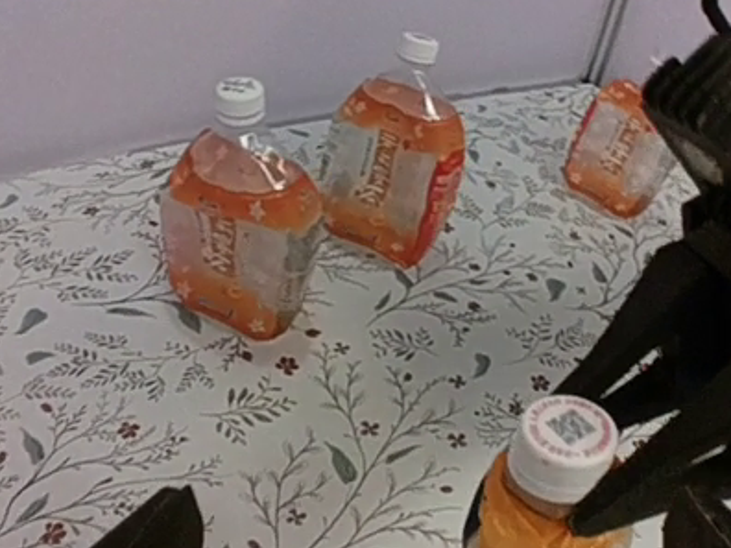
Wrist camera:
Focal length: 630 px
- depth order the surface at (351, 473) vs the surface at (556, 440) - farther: the surface at (351, 473)
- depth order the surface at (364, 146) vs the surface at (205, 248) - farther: the surface at (364, 146)
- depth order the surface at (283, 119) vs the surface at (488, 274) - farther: the surface at (283, 119)
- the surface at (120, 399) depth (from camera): 42 centimetres
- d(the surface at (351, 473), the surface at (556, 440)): 26 centimetres
